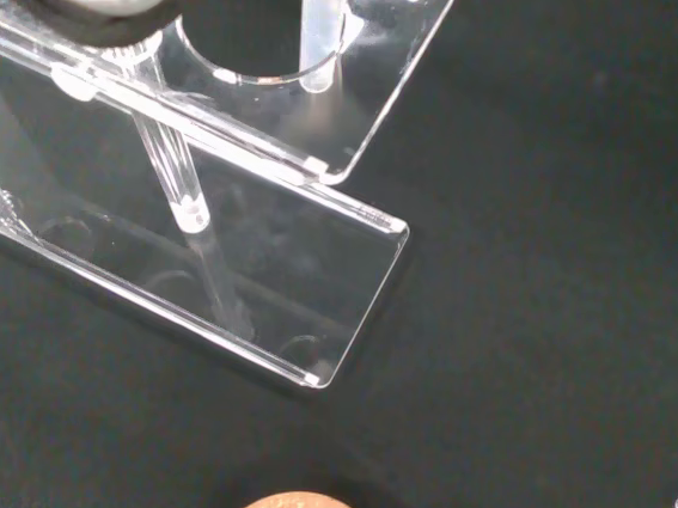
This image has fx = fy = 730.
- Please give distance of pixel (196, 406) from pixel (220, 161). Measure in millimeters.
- Looks like 129 mm.
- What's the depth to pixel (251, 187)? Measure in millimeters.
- The camera is 382 mm from pixel (251, 187).
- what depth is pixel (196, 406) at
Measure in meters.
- 0.335 m.
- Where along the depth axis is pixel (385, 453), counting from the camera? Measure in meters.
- Maybe 0.327 m.
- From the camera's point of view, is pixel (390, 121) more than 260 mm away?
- yes
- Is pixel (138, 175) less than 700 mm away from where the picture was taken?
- yes
